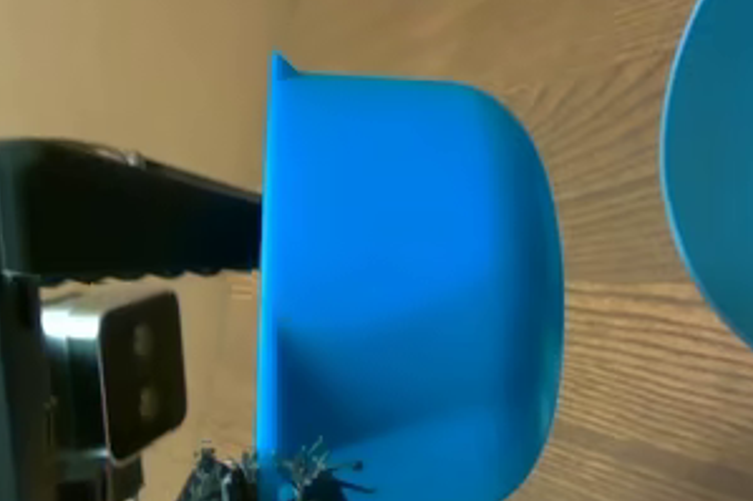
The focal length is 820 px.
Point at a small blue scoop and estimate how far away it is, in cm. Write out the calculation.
Position in the image: (406, 303)
Opposite edges: (261, 287), (563, 296)
Size in the image = √((563 − 261)² + (296 − 287)²) = 302 px
Physical size ≈ 4.2 cm
Distance from the camera = focal length × physical size / size in the image = 820 × 4.2 / 302 = 11.4 cm
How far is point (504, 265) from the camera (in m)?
0.109
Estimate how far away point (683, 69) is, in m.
0.263
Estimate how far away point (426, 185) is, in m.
0.112
